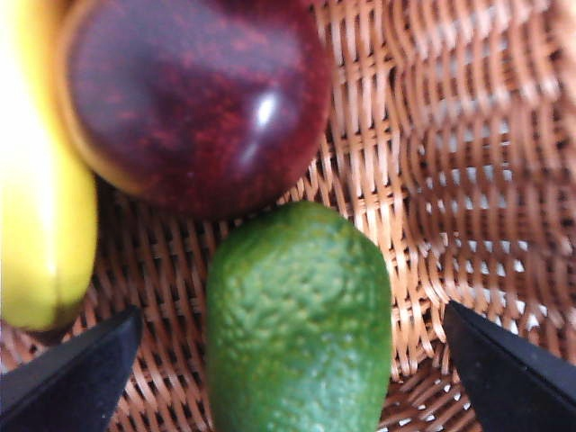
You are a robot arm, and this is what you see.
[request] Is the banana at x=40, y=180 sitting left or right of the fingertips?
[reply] left
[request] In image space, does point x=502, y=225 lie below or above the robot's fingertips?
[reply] above
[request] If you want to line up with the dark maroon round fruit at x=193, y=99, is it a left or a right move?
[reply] left
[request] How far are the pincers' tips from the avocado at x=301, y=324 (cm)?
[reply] 2.8 centimetres
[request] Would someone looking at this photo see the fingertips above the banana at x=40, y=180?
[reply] no
